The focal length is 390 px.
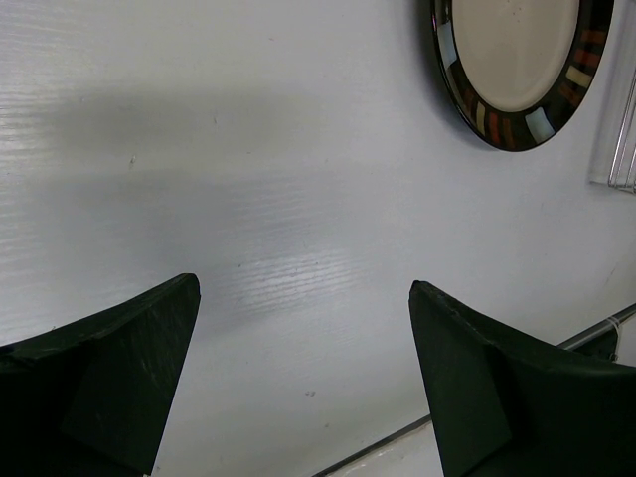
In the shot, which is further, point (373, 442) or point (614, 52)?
point (614, 52)

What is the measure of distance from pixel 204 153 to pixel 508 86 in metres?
0.259

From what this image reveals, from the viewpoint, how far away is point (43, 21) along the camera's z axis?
17.2cm

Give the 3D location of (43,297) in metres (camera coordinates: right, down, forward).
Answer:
(-0.141, 0.028, 0.198)

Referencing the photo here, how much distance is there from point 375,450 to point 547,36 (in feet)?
1.318

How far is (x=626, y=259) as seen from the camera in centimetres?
55.2

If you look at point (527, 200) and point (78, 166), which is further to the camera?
point (527, 200)

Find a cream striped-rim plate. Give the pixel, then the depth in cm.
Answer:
(512,70), 32.3 cm

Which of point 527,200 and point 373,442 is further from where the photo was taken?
point 527,200

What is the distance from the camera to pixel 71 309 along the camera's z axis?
0.675 ft

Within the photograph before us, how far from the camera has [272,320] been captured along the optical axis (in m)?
0.272

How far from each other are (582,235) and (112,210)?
19.90 inches

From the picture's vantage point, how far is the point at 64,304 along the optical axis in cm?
20.3

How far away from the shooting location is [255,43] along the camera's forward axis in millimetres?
221

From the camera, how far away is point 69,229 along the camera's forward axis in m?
0.196

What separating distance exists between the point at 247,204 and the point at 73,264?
0.100m

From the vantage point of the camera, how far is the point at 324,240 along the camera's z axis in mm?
278

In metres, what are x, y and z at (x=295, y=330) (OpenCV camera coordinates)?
(-0.016, 0.064, 0.284)
